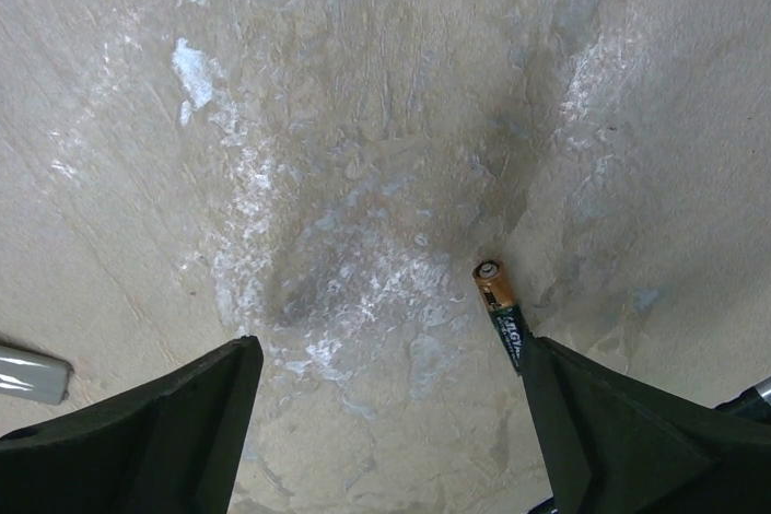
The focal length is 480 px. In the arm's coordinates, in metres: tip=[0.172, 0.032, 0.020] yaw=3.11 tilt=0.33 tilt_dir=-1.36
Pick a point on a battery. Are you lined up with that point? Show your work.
Battery: pixel (489, 273)
Spot straight below the gripper: (394, 317)
Offset right in the image ≈ 0.029 m
Offset up in the image ≈ 0.020 m
Image right, in the arm's axes = (cos(yaw), sin(yaw)) = (cos(3.11), sin(3.11)) = (-1.000, 0.032)
Image up, in the arm's axes = (-sin(yaw), cos(yaw)) = (-0.032, -1.000)
Move = offset right × image right + offset up × image up = 0.029 × (-1.000, 0.032) + 0.020 × (-0.032, -1.000) = (-0.030, -0.019) m
Target = tip + move = (0.172, 0.032) + (-0.030, -0.019) = (0.142, 0.013) m
Length of the move = √((-0.030)² + (-0.019)²) = 0.036 m
Lined up (within 0.02 m)? 0.036 ≥ 0.02, so no
